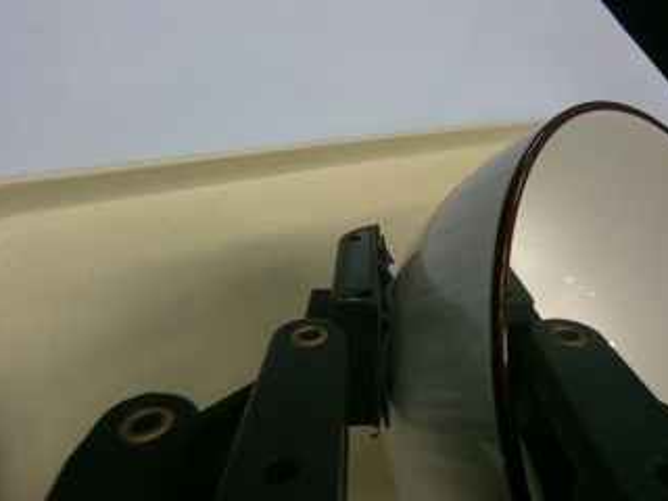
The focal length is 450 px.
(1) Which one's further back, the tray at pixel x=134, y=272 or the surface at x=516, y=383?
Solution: the tray at pixel x=134, y=272
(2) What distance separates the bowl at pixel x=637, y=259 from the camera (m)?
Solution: approx. 0.163 m
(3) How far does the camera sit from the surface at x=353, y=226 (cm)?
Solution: approx. 20.3 cm
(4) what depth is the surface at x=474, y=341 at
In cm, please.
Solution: approx. 7.4 cm
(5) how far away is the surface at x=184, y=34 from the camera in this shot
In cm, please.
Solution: approx. 22.7 cm
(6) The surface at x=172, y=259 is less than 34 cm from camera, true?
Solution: yes
